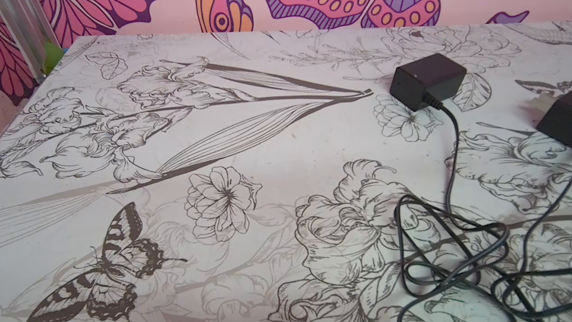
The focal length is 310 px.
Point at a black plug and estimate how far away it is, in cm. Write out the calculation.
Position in the image: (430, 76)
Edges: (411, 109), (440, 54)
Size in pixels = sqrt((440 - 411)^2 + (109 - 54)^2) = 62 px
True size ≈ 5.6 cm
Distance = focal length * true size / size in pixels = 310 * 5.6 / 62 = 28.0 cm
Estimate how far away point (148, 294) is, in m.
0.18
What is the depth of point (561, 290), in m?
0.17
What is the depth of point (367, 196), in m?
0.22
